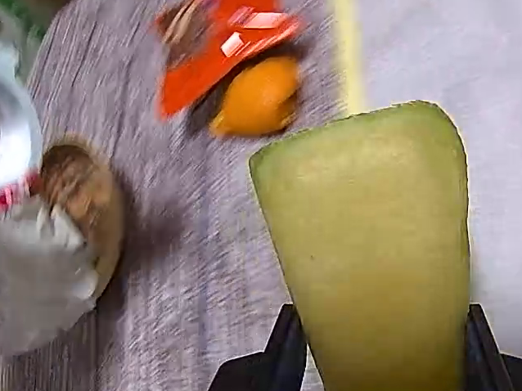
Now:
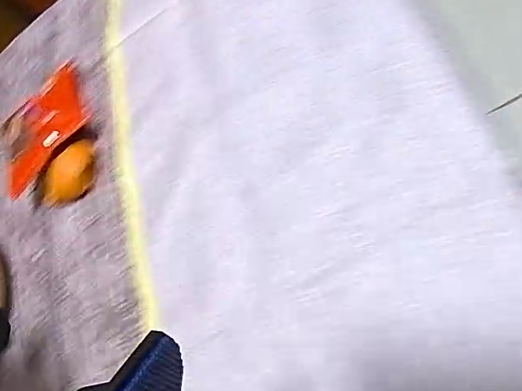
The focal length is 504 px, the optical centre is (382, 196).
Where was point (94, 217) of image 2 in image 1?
hidden
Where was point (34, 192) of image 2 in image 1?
[193, 114]
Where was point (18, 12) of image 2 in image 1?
out of view
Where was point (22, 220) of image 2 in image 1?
[164, 147]
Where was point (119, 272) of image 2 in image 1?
hidden
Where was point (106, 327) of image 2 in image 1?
hidden
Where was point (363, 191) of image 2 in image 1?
out of view
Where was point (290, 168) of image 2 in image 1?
out of view
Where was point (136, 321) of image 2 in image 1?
hidden
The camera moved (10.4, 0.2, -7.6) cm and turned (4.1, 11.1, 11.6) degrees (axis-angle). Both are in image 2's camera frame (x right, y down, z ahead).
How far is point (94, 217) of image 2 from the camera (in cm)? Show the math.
Match in image 1: hidden, so can't triangulate
Depth by eye ≈ 28.9 cm
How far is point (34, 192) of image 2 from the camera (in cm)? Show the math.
Match in image 1: (193, 114)
Lens distortion: too large to triangulate
Depth by eye ≈ 32.1 cm
